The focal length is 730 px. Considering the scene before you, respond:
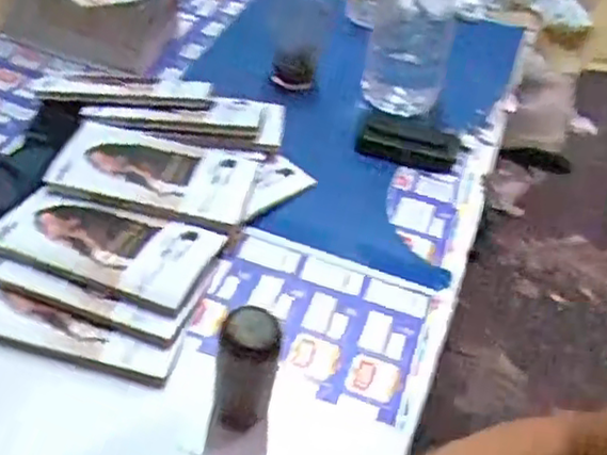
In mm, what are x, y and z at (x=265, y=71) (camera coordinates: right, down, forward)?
(-44, -179, 830)

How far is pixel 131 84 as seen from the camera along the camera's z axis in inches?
29.74

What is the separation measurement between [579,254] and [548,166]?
0.203 meters

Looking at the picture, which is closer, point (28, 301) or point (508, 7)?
point (28, 301)

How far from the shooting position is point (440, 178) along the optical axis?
73.7 cm

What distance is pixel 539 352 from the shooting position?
1.608 metres

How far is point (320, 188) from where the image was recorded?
2.372ft

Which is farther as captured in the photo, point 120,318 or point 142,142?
point 142,142

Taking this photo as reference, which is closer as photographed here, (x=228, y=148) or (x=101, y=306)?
(x=101, y=306)

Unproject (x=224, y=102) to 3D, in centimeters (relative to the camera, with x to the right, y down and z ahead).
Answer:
(-8.4, -13.3, 76.5)

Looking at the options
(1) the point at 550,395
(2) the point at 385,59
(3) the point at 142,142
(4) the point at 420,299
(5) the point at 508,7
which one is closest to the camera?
(4) the point at 420,299

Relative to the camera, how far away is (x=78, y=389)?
53.6 cm

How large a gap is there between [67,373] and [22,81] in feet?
1.315

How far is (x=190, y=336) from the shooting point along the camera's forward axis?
57.1cm

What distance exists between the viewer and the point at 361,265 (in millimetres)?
645

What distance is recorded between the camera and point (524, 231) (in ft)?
5.498

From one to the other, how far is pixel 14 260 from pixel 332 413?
28.1 centimetres

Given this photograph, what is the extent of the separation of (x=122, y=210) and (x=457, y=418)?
1.113m

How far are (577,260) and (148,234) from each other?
1.242 meters

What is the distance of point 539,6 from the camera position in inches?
39.43

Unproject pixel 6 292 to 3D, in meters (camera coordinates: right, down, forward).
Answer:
(-0.236, 0.052, 0.569)

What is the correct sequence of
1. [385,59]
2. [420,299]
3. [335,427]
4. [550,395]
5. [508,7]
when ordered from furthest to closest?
[550,395]
[508,7]
[385,59]
[420,299]
[335,427]

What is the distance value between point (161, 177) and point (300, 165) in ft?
0.501
